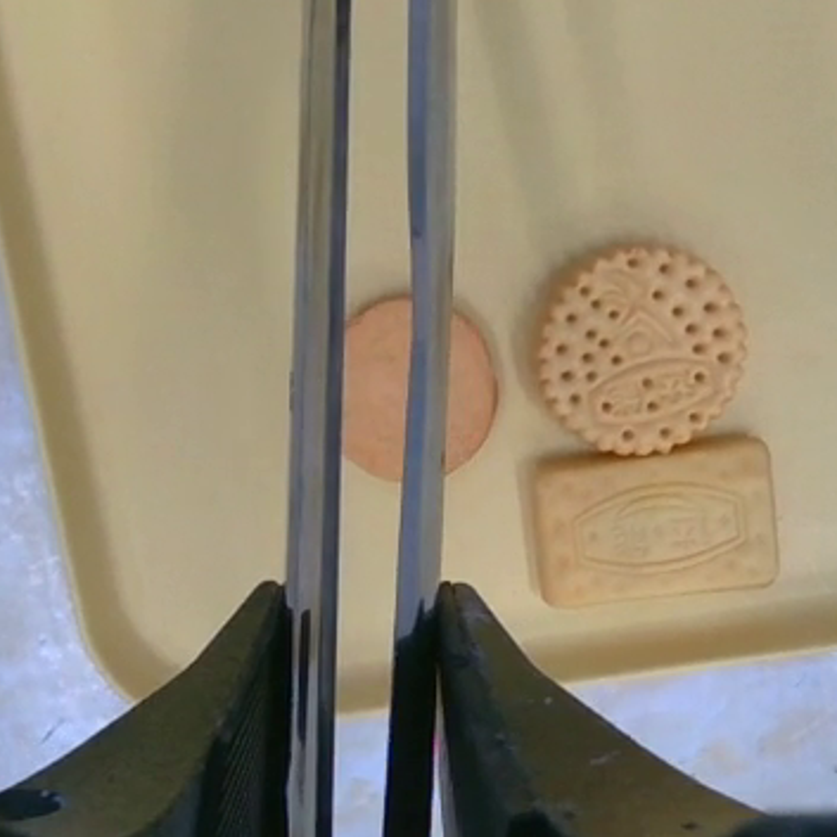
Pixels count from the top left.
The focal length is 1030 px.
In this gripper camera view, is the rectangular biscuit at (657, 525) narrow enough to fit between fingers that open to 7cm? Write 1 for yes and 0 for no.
1
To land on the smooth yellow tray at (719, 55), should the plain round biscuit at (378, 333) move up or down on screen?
Up.
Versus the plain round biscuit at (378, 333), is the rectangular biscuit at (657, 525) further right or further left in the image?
Right.
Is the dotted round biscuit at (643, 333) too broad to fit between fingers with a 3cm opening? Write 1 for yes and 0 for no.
1
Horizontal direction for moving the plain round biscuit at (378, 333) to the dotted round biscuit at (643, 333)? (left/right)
Right.
